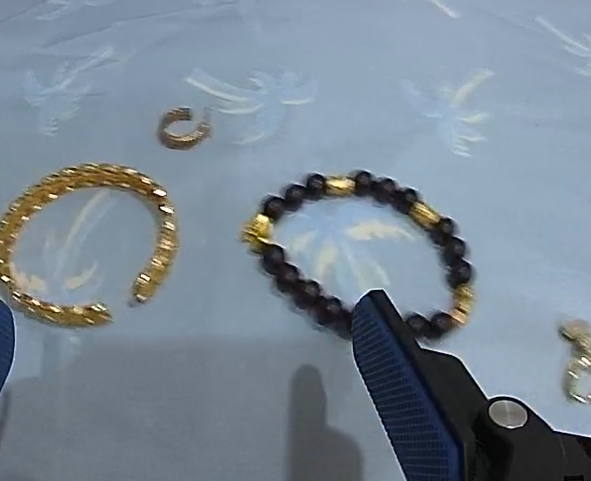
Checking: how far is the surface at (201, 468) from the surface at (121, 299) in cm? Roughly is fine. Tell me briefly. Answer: 6 centimetres
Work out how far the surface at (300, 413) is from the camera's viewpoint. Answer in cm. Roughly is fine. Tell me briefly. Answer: Somewhere near 14 centimetres.
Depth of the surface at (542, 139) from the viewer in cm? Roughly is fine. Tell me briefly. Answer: Depth: 20 centimetres.
